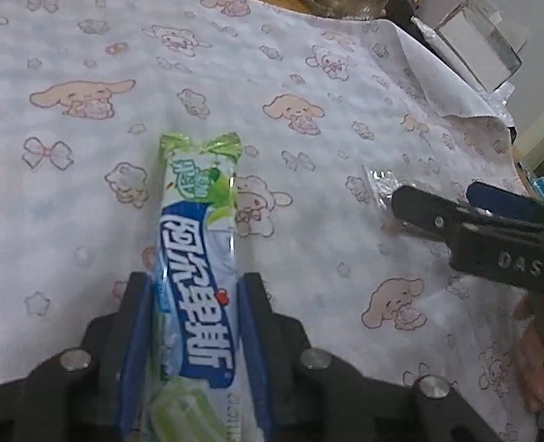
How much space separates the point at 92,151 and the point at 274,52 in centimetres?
18.2

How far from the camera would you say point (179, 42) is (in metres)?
0.23

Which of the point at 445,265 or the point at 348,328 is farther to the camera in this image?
the point at 445,265

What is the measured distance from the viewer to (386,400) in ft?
0.26

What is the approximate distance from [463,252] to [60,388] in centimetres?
15.5

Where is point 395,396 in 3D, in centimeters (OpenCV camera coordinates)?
(2.9, 4.0, 8.1)

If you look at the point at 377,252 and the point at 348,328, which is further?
the point at 377,252

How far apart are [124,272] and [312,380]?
0.255ft

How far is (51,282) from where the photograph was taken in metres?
0.11

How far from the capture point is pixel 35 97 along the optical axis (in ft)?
0.49

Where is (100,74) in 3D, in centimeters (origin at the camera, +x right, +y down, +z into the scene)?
(-8.5, -7.4, 17.7)

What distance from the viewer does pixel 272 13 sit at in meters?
0.32

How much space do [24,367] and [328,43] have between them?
1.144ft

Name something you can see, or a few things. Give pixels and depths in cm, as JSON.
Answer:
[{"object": "green candy pack", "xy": [196, 300], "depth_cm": 12.1}]

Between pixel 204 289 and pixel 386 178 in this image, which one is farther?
pixel 386 178

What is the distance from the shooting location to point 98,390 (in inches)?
2.85

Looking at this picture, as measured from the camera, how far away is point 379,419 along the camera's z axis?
7.5 cm

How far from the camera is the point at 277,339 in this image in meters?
0.10
